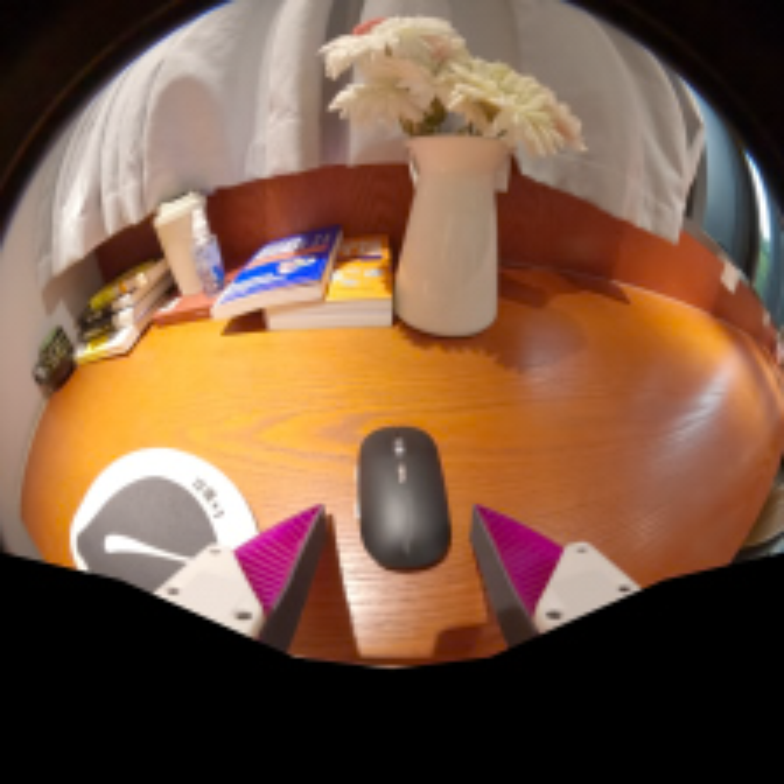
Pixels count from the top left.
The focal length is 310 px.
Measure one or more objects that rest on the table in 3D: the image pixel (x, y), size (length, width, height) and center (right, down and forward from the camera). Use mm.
- black computer mouse: [400, 474], [98, 56, 28], [7, 71, 197] mm

